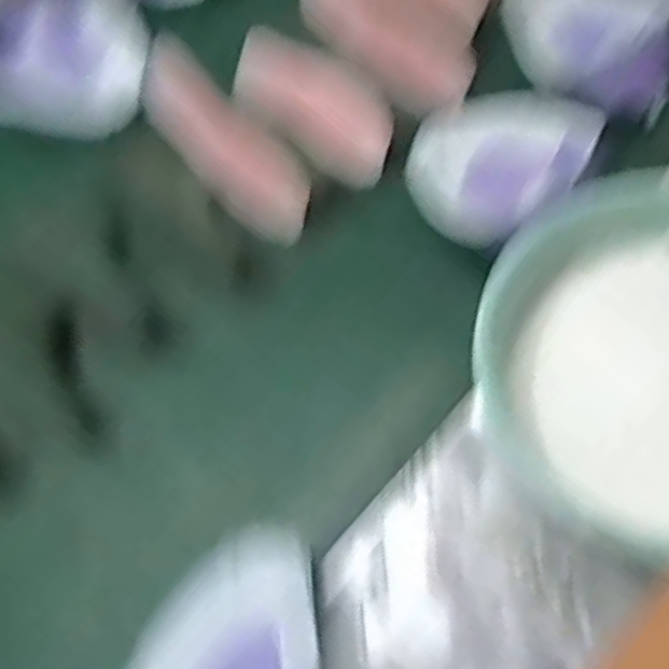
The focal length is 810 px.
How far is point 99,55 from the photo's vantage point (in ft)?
3.17

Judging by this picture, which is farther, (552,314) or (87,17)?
(87,17)

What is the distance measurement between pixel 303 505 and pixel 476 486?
15.2cm

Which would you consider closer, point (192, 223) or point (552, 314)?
point (552, 314)

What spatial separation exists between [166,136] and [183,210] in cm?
11.1

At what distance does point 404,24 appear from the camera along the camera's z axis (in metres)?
0.88

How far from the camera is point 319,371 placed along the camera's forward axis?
2.479 ft

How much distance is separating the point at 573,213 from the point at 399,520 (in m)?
0.30

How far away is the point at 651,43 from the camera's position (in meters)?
0.84

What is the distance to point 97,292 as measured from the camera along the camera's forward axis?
0.80 metres

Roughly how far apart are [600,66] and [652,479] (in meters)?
0.43

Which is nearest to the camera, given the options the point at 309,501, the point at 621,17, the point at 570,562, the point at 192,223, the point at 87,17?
the point at 570,562

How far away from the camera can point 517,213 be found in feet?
2.55

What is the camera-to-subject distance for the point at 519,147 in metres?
0.81

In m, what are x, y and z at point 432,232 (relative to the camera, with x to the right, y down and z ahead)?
(0.095, -0.098, 0.779)

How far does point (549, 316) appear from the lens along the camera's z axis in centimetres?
70.6

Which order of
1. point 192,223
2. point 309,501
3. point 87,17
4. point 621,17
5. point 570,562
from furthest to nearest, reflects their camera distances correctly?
point 87,17, point 621,17, point 192,223, point 309,501, point 570,562

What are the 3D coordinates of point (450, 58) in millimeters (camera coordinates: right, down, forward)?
(126, -297, 877)

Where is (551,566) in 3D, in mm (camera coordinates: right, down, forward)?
(177, 189, 647)

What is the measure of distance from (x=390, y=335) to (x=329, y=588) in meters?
0.24

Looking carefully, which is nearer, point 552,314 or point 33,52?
point 552,314

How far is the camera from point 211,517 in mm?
705

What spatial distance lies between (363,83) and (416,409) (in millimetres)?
362
